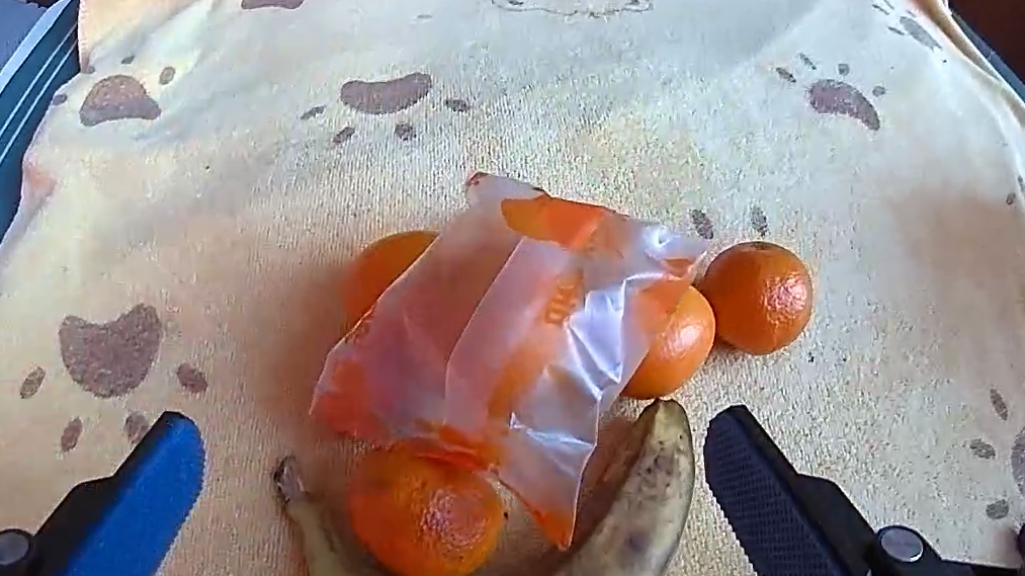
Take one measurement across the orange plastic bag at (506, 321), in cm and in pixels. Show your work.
True size ≈ 6.5 cm
Endpoints: (447, 453), (563, 199)
Size in pixels = √((563 − 447)² + (453 − 199)²) = 279 px
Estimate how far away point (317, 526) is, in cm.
15.4
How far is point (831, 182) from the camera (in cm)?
24.8
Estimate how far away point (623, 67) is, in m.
0.289
